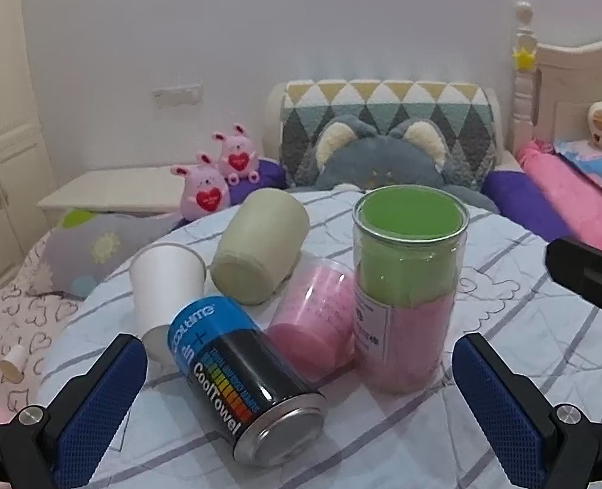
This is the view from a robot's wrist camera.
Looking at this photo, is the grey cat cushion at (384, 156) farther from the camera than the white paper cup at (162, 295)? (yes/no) Yes.
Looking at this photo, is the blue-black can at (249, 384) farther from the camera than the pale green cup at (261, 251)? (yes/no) No.
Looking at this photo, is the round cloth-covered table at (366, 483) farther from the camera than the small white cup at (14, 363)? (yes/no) No.
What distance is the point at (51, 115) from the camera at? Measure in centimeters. Approximately 151 centimeters.
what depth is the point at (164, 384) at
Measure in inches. Approximately 10 inches.
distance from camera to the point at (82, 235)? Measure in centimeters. Approximately 109 centimeters.
